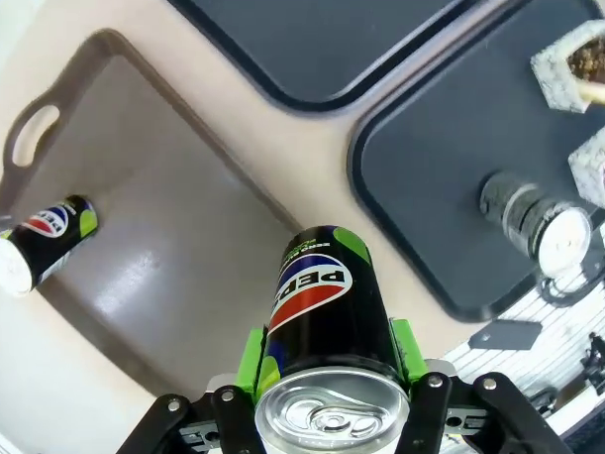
closer to camera (point [314, 247] vs point [459, 22]) = Point [314, 247].
extra depth of point [427, 81] over point [411, 431] = 20.8cm.
measured distance point [459, 22] to point [460, 85] = 5.9cm.
farther from viewpoint point [596, 166] vs point [430, 405] = Point [596, 166].
